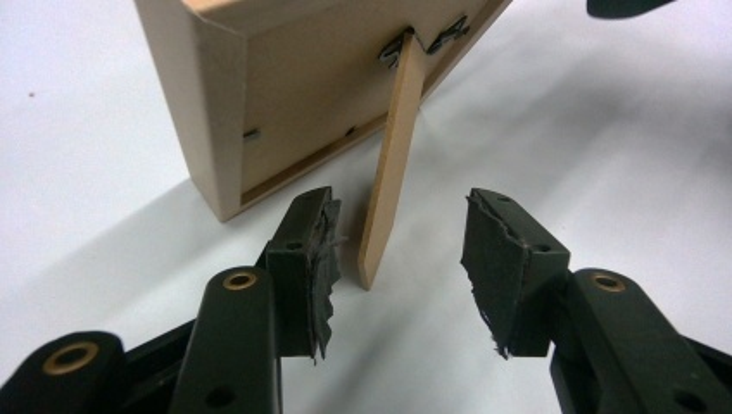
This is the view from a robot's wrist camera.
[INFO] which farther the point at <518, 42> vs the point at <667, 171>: The point at <518, 42>
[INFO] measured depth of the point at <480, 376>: 13.0 centimeters
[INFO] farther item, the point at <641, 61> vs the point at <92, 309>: The point at <641, 61>
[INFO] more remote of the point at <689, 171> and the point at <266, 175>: The point at <689, 171>
